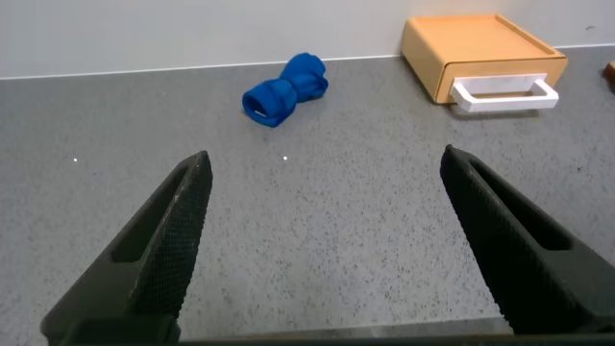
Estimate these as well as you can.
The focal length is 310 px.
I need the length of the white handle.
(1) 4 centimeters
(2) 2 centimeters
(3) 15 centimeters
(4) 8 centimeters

3

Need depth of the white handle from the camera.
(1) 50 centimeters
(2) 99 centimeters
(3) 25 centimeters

1

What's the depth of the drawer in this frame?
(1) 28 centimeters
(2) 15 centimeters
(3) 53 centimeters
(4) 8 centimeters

3

